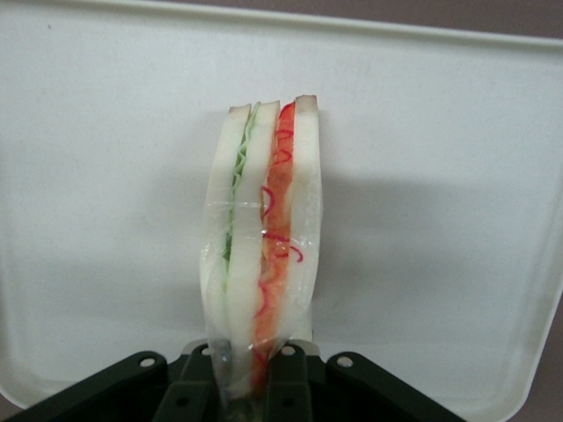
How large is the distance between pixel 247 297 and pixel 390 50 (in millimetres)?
158

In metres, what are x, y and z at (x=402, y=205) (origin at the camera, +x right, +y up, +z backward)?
(0.075, 0.007, -0.216)

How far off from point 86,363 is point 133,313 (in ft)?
0.182

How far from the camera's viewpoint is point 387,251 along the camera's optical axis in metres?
0.224

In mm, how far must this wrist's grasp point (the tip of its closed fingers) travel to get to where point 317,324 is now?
85

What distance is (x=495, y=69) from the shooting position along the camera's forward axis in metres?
0.195

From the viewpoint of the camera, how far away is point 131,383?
0.100m

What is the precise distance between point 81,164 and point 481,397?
0.326 metres

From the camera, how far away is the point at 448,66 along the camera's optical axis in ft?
0.639

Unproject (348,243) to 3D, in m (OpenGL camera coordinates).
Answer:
(0.042, -0.018, -0.222)

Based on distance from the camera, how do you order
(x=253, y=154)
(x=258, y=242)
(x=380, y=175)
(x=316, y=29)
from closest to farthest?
(x=258, y=242) < (x=253, y=154) < (x=316, y=29) < (x=380, y=175)

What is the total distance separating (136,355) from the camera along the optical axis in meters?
0.112

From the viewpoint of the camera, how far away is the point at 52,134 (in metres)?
0.200

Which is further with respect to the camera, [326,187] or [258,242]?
[326,187]

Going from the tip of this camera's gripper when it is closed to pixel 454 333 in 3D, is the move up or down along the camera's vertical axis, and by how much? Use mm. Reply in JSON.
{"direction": "down", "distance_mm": 32}

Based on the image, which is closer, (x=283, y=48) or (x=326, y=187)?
(x=283, y=48)

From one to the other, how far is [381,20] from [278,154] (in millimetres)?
102

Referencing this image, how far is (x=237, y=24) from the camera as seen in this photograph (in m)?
0.186

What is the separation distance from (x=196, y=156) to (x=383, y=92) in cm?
11.6

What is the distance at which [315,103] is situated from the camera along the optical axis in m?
0.178

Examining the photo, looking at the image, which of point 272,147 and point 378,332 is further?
point 378,332

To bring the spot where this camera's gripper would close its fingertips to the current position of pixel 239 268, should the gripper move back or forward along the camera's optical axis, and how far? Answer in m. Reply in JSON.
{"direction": "back", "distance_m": 0.034}

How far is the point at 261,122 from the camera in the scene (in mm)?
173

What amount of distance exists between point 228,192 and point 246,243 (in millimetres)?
27

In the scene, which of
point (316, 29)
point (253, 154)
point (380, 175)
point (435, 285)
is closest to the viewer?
point (253, 154)

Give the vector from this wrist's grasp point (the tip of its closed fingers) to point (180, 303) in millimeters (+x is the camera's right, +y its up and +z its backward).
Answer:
(-58, -8, -68)

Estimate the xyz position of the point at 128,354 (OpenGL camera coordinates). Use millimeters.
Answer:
(-111, -99, -242)
